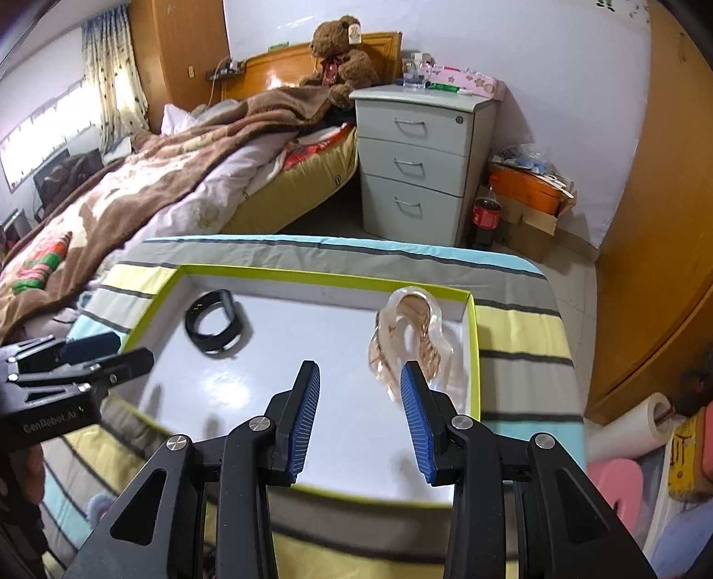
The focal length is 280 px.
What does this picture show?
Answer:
A black gripper with blue pads reaches over a shallow white box on a striped cloth, with a bed and a drawer cabinet in the background.
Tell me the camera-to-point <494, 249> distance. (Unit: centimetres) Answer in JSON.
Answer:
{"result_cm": 102.4}
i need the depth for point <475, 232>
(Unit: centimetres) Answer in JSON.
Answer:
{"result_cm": 95.1}
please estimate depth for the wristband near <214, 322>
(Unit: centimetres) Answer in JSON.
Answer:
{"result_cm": 23.5}
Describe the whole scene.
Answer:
In a bedroom, a shallow box with a black wristband and a clear, shiny looped item inside sits on a striped cloth, with black gripper jaws in front of it. Behind it are an unmade bed with a brown blanket, a teddy bear and a grey drawer cabinet. Another gripper comes in from the left, and wooden furniture stands on the right.
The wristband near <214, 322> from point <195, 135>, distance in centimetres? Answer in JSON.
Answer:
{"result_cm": 122.0}
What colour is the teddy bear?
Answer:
The teddy bear is brown.
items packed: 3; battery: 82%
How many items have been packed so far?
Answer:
3 items
